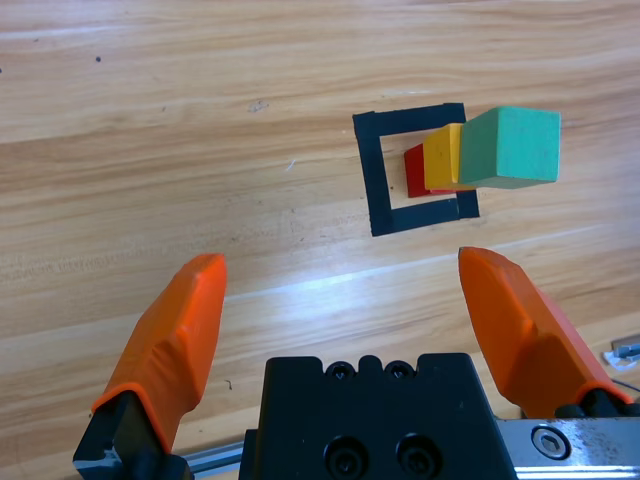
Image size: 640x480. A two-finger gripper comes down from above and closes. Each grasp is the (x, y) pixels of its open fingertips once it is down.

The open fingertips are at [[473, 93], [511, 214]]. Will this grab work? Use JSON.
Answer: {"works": true}

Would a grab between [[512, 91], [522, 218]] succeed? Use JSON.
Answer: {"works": true}

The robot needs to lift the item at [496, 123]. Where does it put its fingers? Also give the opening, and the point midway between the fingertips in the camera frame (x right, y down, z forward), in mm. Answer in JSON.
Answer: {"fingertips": [[454, 192], [527, 105]], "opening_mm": 78, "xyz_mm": [111, -61, 251]}

